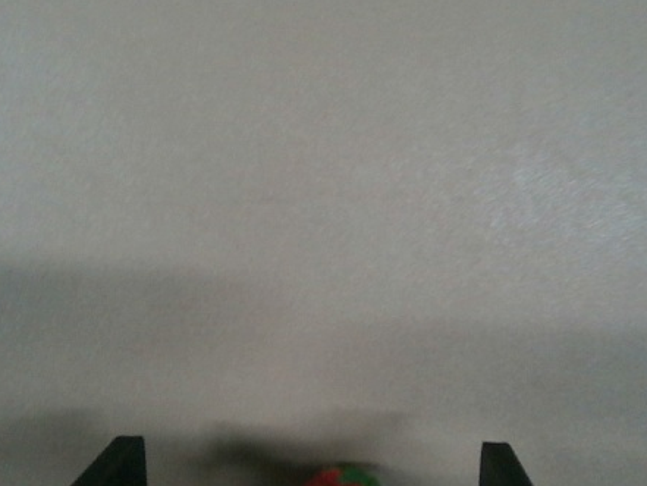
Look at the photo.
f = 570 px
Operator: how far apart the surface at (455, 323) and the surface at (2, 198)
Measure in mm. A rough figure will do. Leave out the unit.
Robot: 148
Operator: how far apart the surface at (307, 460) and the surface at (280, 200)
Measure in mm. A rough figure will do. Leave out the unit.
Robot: 85
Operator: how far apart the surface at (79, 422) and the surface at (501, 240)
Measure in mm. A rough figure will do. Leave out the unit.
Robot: 148
